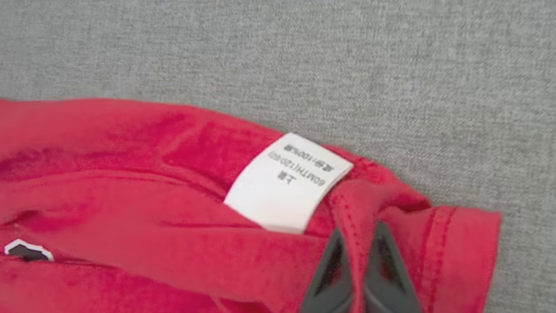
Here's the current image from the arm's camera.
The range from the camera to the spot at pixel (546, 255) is 9 cm.
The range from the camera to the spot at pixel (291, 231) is 11 cm.
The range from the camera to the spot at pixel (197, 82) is 16 cm.
